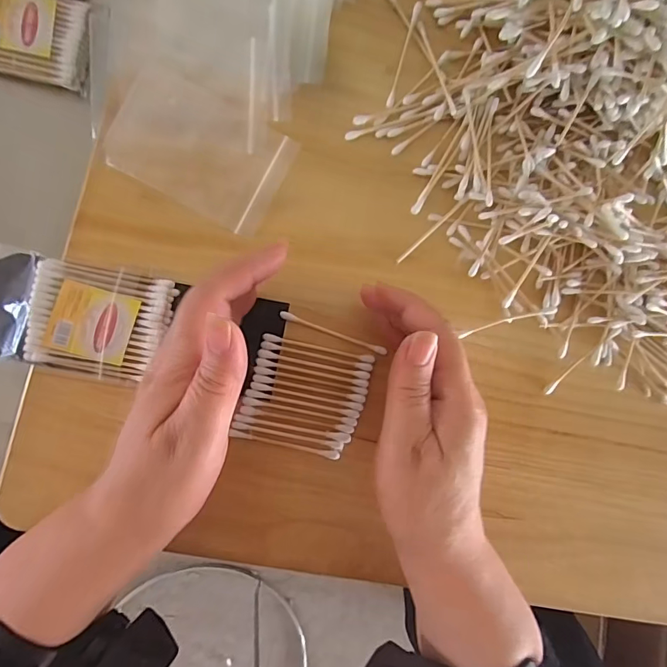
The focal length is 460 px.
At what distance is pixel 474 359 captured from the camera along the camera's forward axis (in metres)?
0.312

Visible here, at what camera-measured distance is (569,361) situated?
1.036 feet

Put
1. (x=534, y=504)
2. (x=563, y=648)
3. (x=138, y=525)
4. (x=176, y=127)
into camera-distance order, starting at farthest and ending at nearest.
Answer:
(x=563, y=648), (x=534, y=504), (x=176, y=127), (x=138, y=525)

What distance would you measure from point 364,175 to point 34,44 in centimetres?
23.3

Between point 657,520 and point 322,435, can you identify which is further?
point 657,520

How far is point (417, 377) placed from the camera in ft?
0.722

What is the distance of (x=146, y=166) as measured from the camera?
0.275 m

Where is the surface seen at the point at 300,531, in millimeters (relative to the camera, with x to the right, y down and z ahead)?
(-20, 122, 284)

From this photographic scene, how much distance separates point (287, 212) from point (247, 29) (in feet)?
0.375

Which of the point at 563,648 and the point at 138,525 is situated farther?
the point at 563,648

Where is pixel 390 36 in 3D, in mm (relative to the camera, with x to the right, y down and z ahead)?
(38, -199, 307)

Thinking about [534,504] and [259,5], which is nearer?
[259,5]

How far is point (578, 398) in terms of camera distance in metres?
0.318

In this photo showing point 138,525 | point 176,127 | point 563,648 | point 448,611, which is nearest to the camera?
point 138,525

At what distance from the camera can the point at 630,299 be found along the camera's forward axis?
1.021ft

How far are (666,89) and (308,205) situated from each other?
0.706 ft

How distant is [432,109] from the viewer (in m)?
0.302

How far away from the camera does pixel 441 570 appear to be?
0.743 feet

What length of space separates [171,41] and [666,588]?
494 millimetres

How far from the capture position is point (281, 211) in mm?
286

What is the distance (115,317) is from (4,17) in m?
0.215

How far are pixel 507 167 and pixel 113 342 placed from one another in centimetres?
27.3

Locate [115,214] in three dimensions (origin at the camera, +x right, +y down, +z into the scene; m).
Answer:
(-0.129, -0.071, 0.273)
